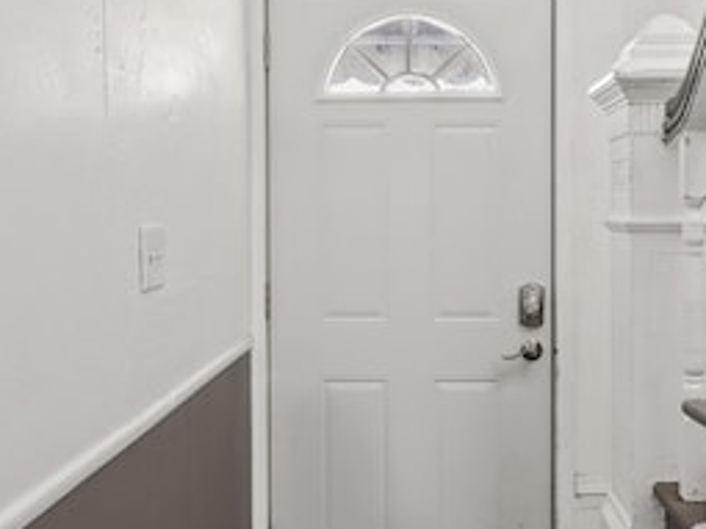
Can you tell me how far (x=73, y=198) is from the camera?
1.51 meters

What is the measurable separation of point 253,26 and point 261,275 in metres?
0.75

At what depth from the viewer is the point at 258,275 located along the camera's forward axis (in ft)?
10.4

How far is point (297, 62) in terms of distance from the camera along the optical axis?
10.5 feet

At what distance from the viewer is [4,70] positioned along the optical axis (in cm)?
125

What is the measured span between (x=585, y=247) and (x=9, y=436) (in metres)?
2.14

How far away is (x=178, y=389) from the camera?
2.16 meters

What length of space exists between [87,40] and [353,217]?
172 centimetres

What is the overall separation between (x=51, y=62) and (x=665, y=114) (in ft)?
3.25

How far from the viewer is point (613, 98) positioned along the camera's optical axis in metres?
1.84

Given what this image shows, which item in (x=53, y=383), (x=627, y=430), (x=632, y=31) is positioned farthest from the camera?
(x=632, y=31)

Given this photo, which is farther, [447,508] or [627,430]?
[447,508]

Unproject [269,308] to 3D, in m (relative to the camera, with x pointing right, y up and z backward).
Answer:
(-0.25, -0.13, -3.23)

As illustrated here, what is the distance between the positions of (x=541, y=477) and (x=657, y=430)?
148cm

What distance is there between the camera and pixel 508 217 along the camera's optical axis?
3168mm

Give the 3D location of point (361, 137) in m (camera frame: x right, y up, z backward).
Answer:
(0.03, 0.39, -3.19)

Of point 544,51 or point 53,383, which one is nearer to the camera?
point 53,383

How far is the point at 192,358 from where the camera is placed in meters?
2.31

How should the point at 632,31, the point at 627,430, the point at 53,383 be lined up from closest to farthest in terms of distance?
1. the point at 53,383
2. the point at 627,430
3. the point at 632,31

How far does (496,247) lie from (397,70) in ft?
2.06

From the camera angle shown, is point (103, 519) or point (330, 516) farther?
point (330, 516)

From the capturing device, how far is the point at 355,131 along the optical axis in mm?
3187

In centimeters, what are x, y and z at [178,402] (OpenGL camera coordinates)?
(-35, -28, -214)
